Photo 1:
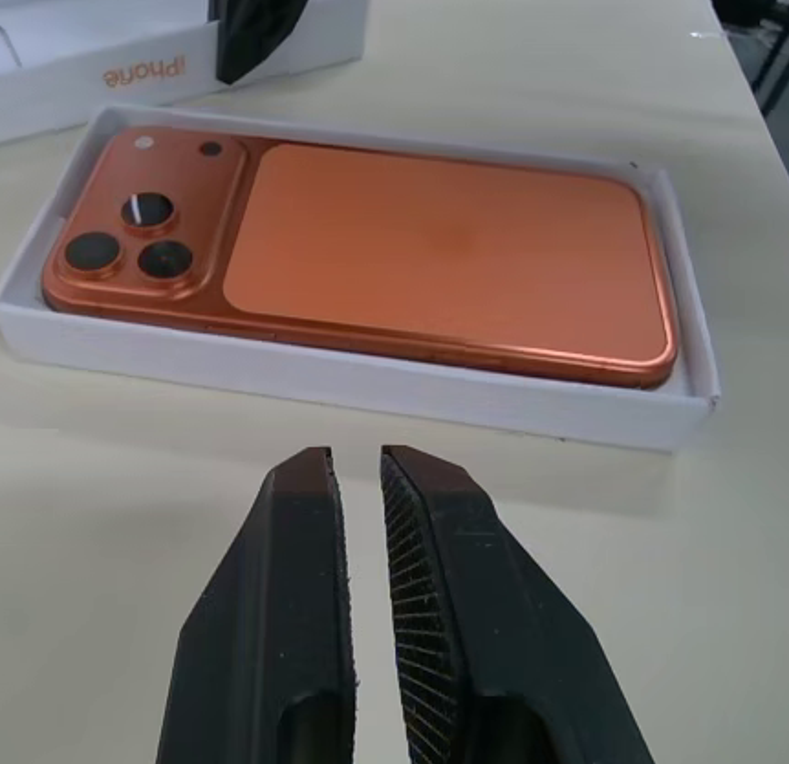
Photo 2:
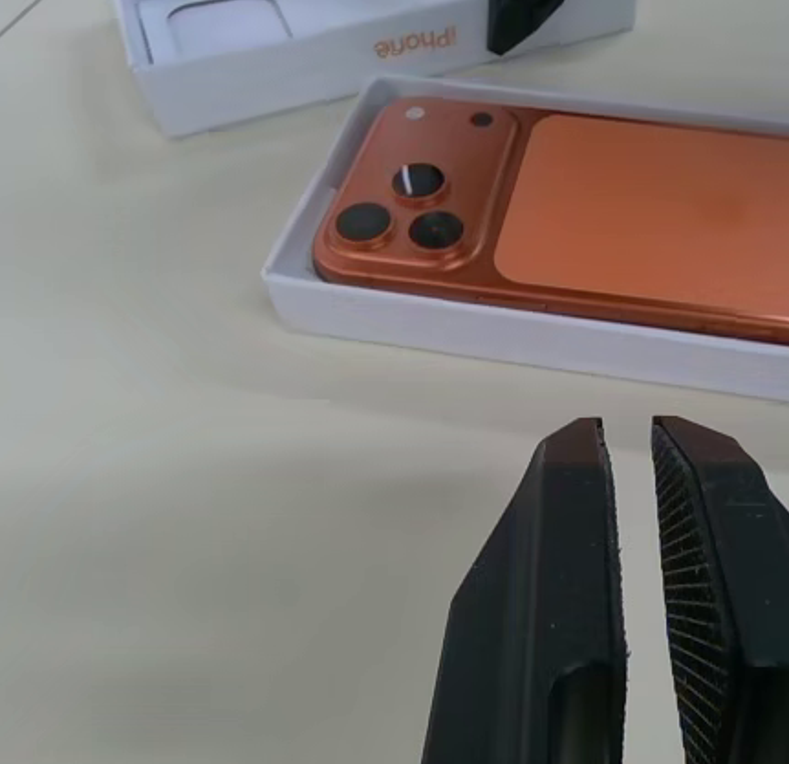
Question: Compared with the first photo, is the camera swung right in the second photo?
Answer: No

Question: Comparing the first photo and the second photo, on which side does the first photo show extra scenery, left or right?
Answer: Right

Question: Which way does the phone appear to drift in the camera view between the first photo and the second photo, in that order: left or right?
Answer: Right

